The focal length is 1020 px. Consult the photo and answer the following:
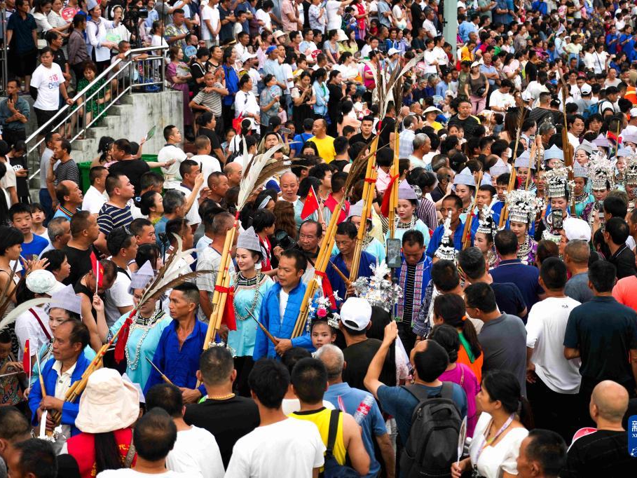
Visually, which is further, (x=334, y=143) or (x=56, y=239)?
(x=334, y=143)

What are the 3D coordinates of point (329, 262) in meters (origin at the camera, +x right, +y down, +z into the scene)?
(0.07, 0.16, 7.12)

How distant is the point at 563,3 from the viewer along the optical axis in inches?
1237

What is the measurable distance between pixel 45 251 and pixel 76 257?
0.76 feet

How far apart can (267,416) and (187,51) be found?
12637 mm

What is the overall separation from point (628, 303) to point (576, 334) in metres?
0.81

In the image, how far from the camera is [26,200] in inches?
462

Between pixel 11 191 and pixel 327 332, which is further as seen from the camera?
pixel 11 191

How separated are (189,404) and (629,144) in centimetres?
885

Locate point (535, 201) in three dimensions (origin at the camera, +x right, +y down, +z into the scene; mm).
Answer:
(1770, -306, 8328)

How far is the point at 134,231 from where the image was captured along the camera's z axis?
7.68m

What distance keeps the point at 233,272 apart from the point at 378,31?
16.4 m

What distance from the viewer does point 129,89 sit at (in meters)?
15.6

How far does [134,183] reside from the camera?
1071cm

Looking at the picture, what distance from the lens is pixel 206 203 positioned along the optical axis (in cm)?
912

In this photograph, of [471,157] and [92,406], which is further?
[471,157]

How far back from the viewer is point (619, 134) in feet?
44.9

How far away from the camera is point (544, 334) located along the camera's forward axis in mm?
6559

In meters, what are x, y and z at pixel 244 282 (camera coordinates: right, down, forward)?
(-0.51, 0.30, 7.11)

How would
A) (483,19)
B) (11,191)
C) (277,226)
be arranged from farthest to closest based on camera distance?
(483,19) → (11,191) → (277,226)

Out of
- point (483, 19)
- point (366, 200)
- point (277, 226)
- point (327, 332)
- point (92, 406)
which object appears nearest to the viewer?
point (92, 406)

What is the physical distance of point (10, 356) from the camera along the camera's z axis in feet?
21.9

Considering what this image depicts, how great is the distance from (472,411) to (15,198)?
6733 mm
